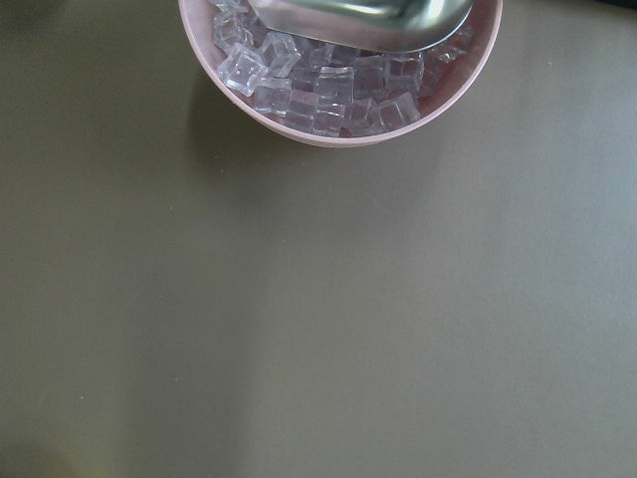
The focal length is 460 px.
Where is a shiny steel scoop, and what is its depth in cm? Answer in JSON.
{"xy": [357, 21], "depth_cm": 29.7}
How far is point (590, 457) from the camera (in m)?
0.363
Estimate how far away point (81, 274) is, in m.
0.354
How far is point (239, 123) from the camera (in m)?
0.370
